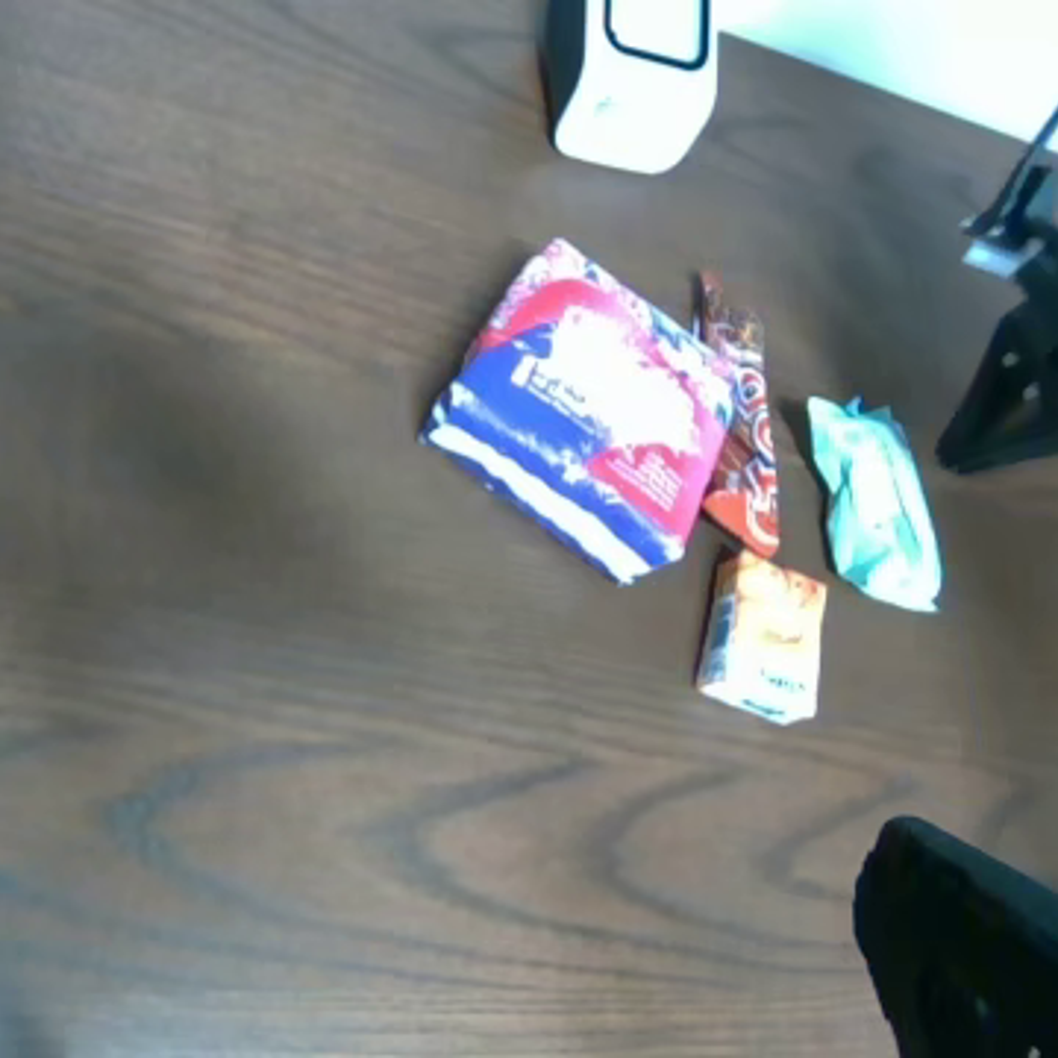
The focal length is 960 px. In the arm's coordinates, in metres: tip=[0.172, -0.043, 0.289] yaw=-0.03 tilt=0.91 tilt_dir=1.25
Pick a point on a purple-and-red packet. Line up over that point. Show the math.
Purple-and-red packet: pixel (586, 407)
Where the gripper would land: (113, 916)
Gap right in the picture ≈ 0.189 m
Gap up in the picture ≈ 0.231 m
Picture right, in the arm's axes = (cos(yaw), sin(yaw)) = (cos(-0.03), sin(-0.03)) = (1.000, -0.030)
Picture up, in the arm's axes = (-sin(yaw), cos(yaw)) = (0.030, 1.000)
Move = gap right · picture right + gap up · picture up = 0.189 · (1.000, -0.030) + 0.231 · (0.030, 1.000) = (0.196, 0.225) m
Target = tip + move = (0.172, -0.043) + (0.196, 0.225) = (0.368, 0.182) m
Length of the move = √(0.196² + 0.225²) = 0.298 m
Lined up before the move (within 0.02 m)? 0.298 ≥ 0.02, so no
